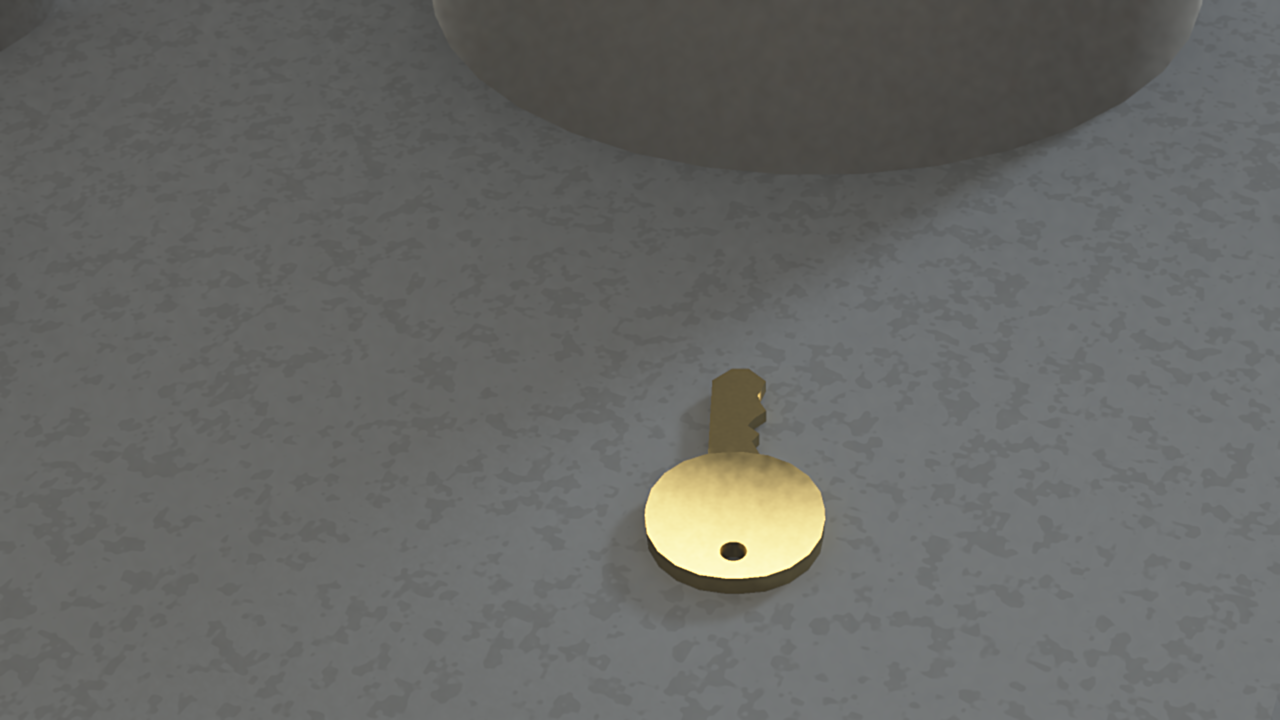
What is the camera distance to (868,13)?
322mm

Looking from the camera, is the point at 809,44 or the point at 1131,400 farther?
the point at 809,44

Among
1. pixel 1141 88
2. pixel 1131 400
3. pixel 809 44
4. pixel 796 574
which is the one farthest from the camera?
pixel 1141 88

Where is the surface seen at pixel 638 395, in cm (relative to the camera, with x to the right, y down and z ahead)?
(0.0, 0.6, 29.9)

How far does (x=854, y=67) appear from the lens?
0.33m

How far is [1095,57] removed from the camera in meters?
0.34

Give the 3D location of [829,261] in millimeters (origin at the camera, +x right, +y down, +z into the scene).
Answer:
(33, -17, 324)

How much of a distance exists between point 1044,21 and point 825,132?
4.3 centimetres

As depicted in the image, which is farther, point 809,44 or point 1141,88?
point 1141,88

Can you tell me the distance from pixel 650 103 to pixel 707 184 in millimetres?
18

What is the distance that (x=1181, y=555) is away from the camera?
26.8 cm

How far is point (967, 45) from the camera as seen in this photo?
330 millimetres

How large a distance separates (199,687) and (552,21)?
14.6 centimetres

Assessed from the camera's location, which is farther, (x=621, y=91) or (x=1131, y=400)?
(x=621, y=91)

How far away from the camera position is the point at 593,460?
288 millimetres

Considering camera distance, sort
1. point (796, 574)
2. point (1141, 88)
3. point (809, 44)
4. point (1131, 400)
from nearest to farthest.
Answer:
point (796, 574), point (1131, 400), point (809, 44), point (1141, 88)

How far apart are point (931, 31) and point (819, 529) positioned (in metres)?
0.10

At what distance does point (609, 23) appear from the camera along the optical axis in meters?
0.34

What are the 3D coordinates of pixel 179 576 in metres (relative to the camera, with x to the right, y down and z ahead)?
(-0.067, 0.031, 0.272)

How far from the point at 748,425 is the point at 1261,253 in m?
0.10

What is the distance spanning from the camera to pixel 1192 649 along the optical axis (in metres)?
0.25

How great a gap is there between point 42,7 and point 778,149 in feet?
0.55

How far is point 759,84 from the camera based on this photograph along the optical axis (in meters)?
0.33
